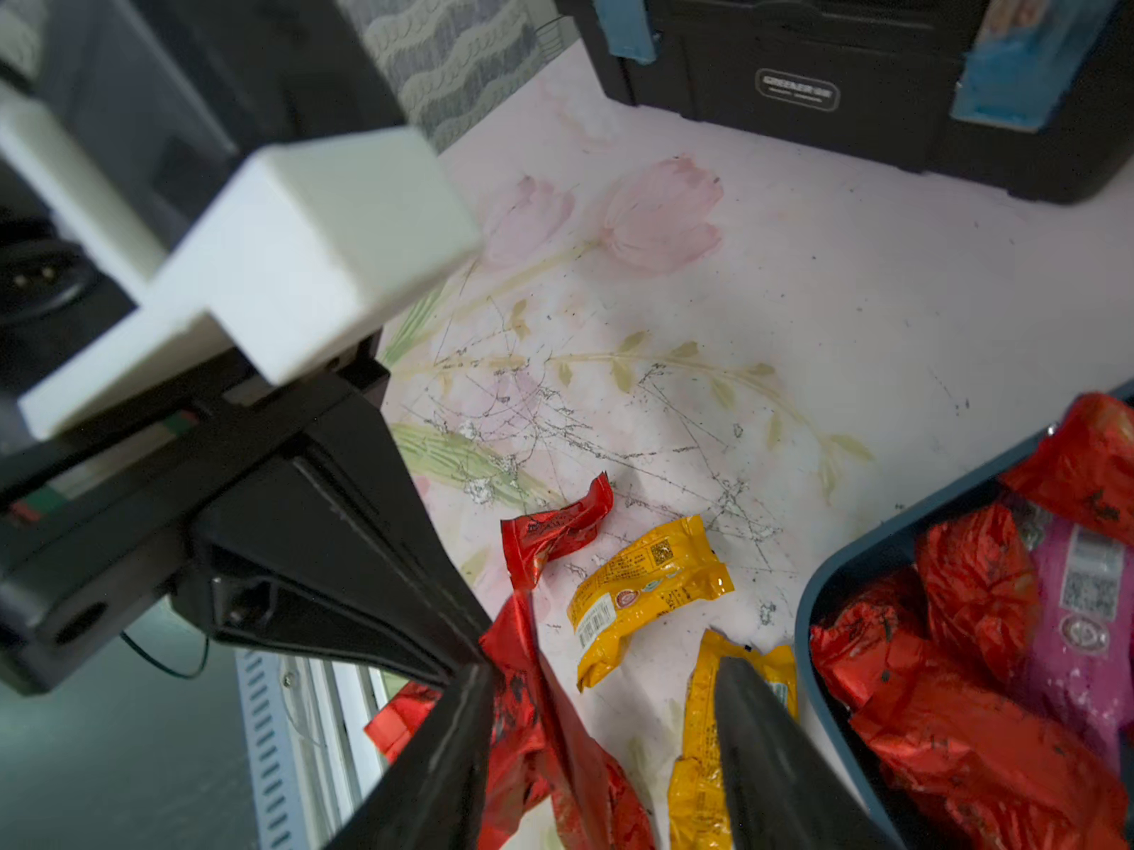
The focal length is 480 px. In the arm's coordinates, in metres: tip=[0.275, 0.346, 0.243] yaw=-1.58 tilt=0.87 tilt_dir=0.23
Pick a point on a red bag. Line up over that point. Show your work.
Red bag: at (543, 535)
Spot straight below the gripper: (698, 643)
Error right in the image ≈ -0.097 m
Error up in the image ≈ 0.061 m
Image right, in the arm's axes = (cos(yaw), sin(yaw)) = (cos(-1.58), sin(-1.58)) = (-0.009, -1.000)
Image up, in the arm's axes = (-sin(yaw), cos(yaw)) = (1.000, -0.009)
Move = error right * image right + error up * image up = -0.097 * (-0.009, -1.000) + 0.061 * (1.000, -0.009) = (0.062, 0.096) m
New position = tip + move = (0.275, 0.346) + (0.062, 0.096) = (0.337, 0.442) m
Distance to move = sqrt(0.062^2 + 0.096^2) = 0.114 m
Lined up before the move (within 0.02 m)? 0.114 >= 0.02, so no
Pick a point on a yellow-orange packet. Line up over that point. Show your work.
Yellow-orange packet: at (665, 571)
Spot straight below the gripper: (698, 643)
Error right in the image ≈ -0.014 m
Error up in the image ≈ 0.038 m
Image right, in the arm's axes = (cos(yaw), sin(yaw)) = (cos(-1.58), sin(-1.58)) = (-0.009, -1.000)
Image up, in the arm's axes = (-sin(yaw), cos(yaw)) = (1.000, -0.009)
Move = error right * image right + error up * image up = -0.014 * (-0.009, -1.000) + 0.038 * (1.000, -0.009) = (0.038, 0.014) m
New position = tip + move = (0.275, 0.346) + (0.038, 0.014) = (0.313, 0.360) m
Distance to move = sqrt(0.038^2 + 0.014^2) = 0.040 m
Lined up before the move (within 0.02 m)? 0.040 >= 0.02, so no
